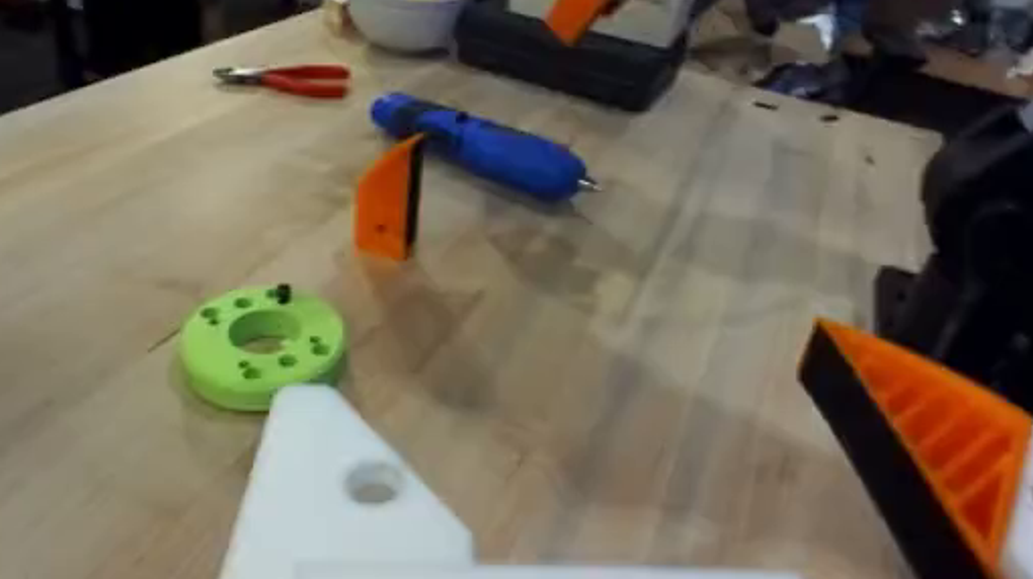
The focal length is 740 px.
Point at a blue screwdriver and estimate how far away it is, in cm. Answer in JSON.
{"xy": [509, 156], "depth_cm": 58.9}
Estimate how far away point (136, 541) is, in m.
0.31
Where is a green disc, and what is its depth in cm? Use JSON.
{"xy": [262, 339], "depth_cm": 42.2}
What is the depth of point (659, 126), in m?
0.77
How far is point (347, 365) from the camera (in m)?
0.42
